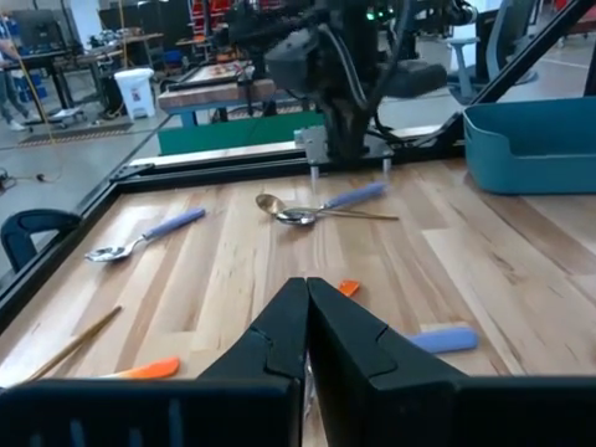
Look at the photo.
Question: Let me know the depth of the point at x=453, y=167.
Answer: Maybe 0.59 meters.

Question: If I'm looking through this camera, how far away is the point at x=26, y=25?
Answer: About 4.05 meters from the camera.

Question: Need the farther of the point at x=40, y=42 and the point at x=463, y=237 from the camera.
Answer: The point at x=40, y=42 is the farther one.

